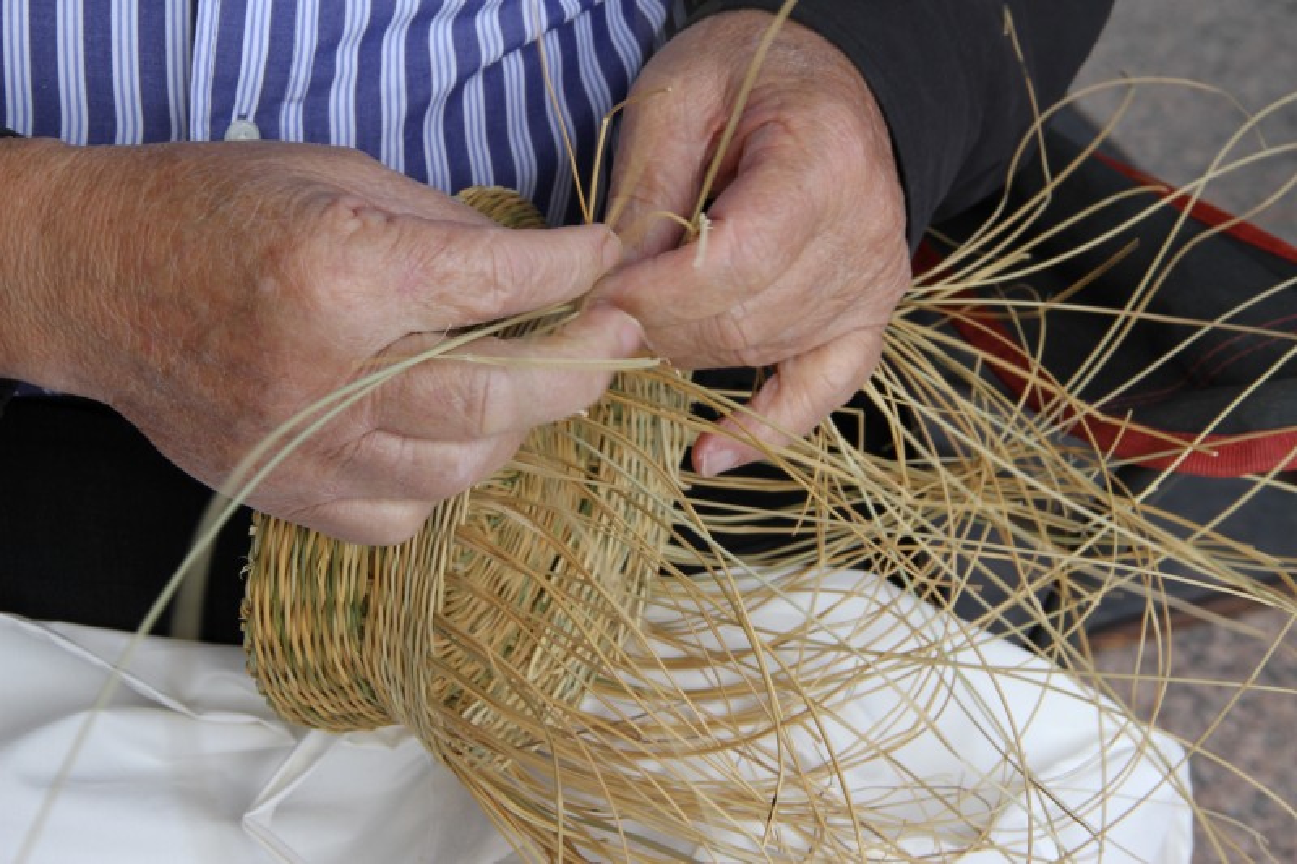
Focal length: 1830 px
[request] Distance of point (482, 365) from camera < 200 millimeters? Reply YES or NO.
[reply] NO
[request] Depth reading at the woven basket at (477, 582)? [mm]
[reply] 428
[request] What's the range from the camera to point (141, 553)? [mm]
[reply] 496
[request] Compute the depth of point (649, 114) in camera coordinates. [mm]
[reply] 442
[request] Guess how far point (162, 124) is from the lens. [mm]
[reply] 481
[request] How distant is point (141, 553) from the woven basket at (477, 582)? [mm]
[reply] 118
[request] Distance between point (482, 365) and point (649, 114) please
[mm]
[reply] 97
